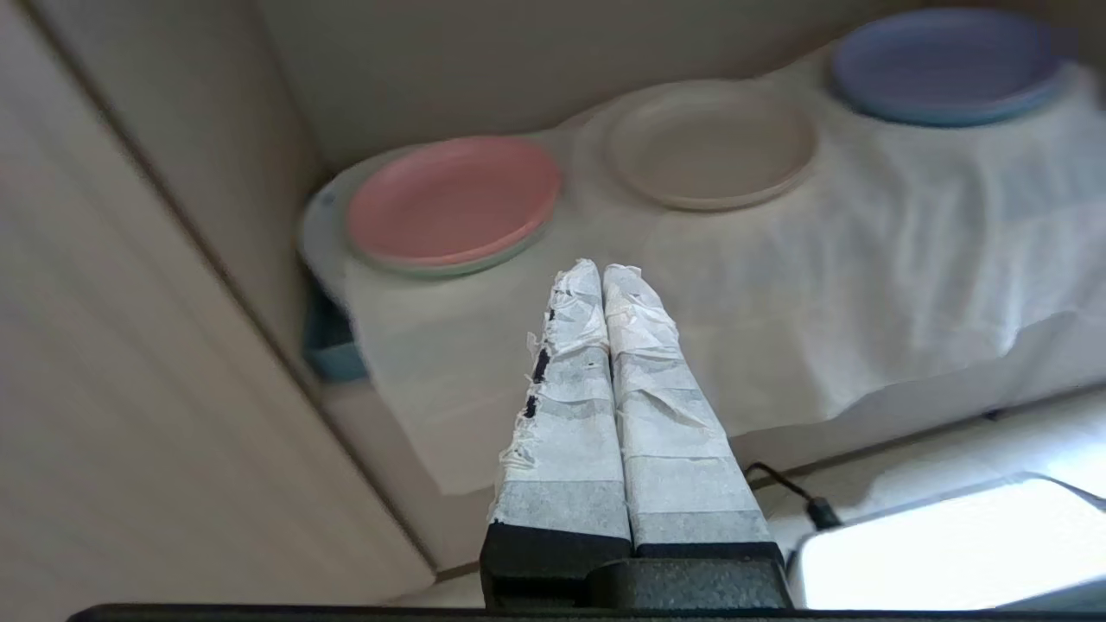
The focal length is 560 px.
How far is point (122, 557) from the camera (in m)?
0.513
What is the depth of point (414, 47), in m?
0.621
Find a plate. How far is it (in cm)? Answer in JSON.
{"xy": [712, 148], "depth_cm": 55.8}
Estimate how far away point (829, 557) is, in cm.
49.3
